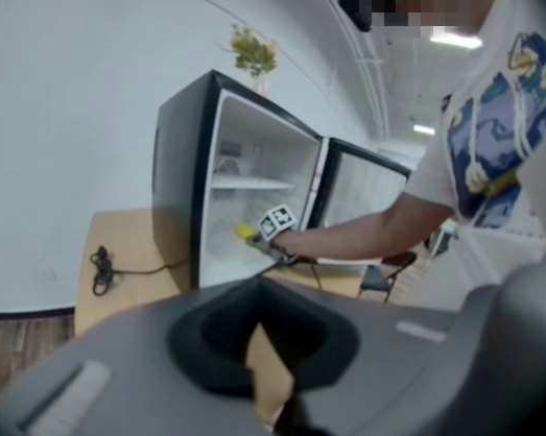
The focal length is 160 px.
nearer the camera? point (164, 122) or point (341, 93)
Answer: Point (164, 122)
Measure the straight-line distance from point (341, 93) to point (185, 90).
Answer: 115.5 in
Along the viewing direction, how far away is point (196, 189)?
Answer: 8.5 in
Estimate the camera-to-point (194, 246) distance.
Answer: 9.9 in
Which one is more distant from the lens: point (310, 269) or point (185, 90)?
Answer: Point (310, 269)
